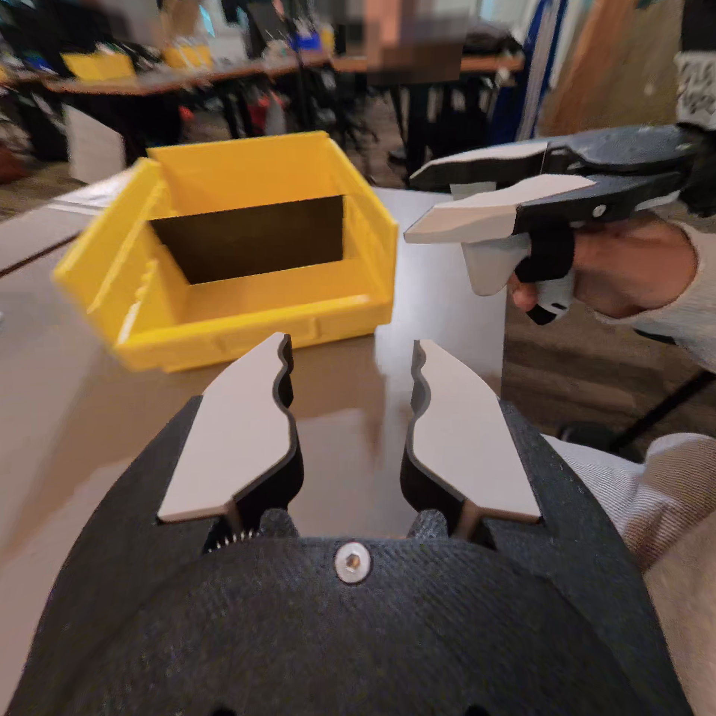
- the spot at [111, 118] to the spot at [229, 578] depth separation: 183.7 cm.
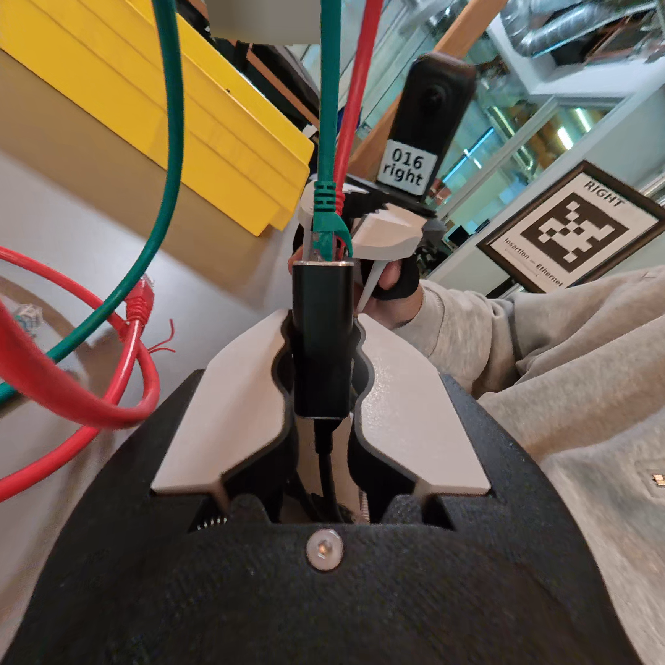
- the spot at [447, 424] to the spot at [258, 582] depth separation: 3.1 cm.
